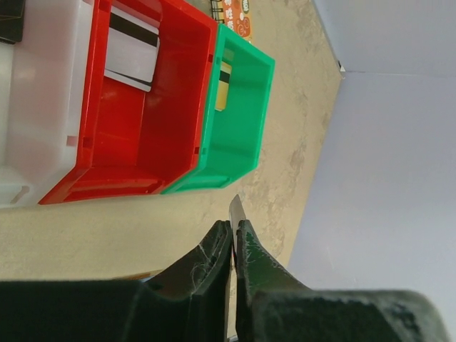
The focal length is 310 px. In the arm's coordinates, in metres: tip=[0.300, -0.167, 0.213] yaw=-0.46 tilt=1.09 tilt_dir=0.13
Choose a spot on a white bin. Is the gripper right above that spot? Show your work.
White bin: pixel (13, 85)
Going straight down, the gripper lands at: (79, 178)
Gap right in the picture ≈ -0.002 m
Gap up in the picture ≈ 0.061 m
Picture right, in the arm's axes = (cos(yaw), sin(yaw)) = (cos(-0.46), sin(-0.46)) = (0.896, -0.444)
Picture up, in the arm's axes = (-sin(yaw), cos(yaw)) = (0.444, 0.896)
Move = gap right · picture right + gap up · picture up = -0.002 · (0.896, -0.444) + 0.061 · (0.444, 0.896) = (0.025, 0.056) m
New position = tip + move = (0.300, -0.167) + (0.025, 0.056) = (0.325, -0.111) m
Distance to move = √(0.025² + 0.056²) = 0.061 m
Lined up (within 0.02 m)? 0.061 ≥ 0.02, so no
